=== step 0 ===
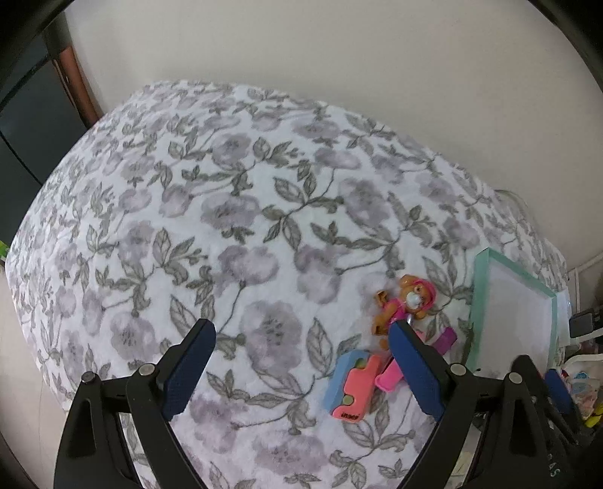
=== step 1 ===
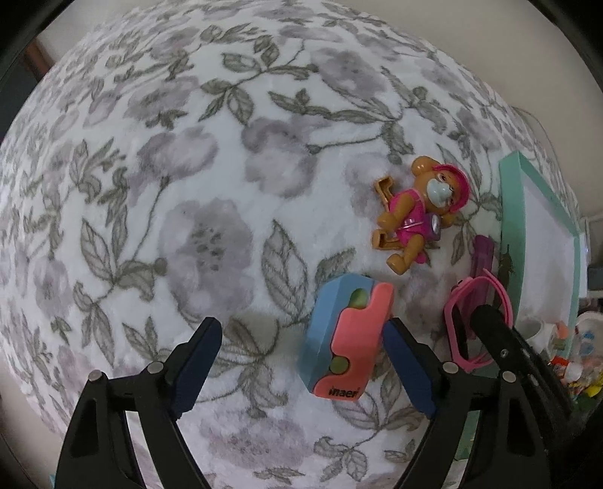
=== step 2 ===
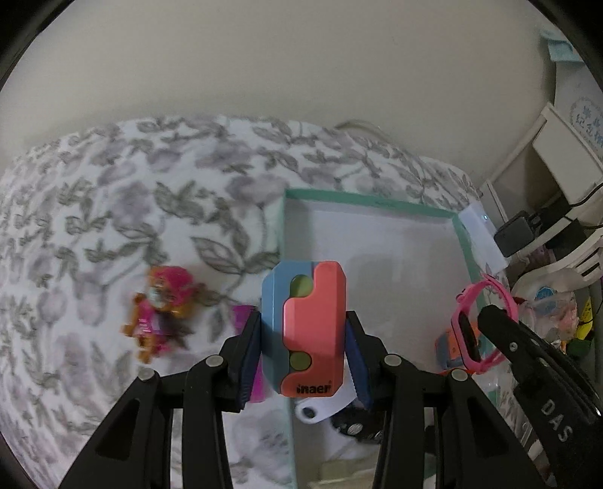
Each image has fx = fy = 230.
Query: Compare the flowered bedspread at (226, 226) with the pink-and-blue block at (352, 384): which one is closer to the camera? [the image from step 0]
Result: the pink-and-blue block
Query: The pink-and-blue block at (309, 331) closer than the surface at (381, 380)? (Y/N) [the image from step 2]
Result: N
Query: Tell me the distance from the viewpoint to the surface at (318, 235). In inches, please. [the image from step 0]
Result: 10.3 in
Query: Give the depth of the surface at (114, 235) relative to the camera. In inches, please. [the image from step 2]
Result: 7.6 in
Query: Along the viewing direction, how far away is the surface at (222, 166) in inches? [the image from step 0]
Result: 11.6 in
